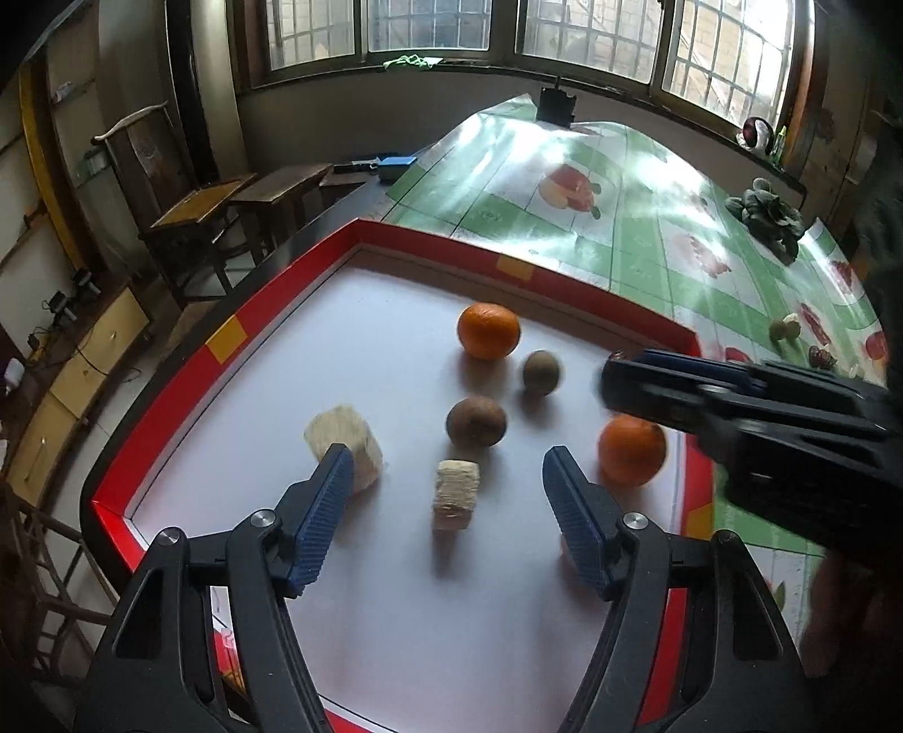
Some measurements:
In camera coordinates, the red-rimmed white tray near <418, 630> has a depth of 10.8 centimetres.
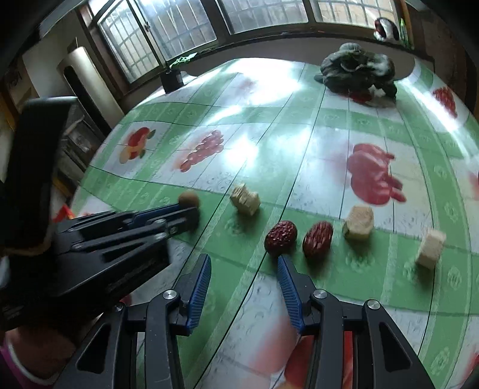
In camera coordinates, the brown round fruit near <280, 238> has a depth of 12.5 centimetres.
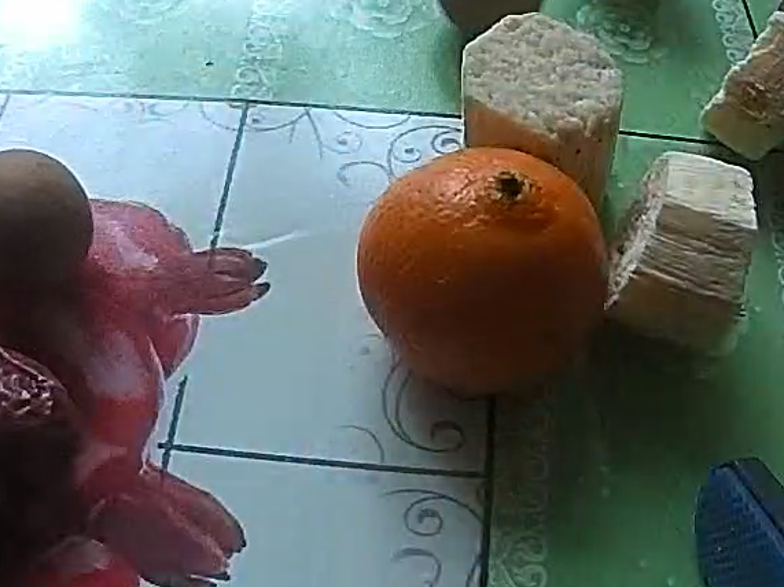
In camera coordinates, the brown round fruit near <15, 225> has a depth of 12.0 centimetres.
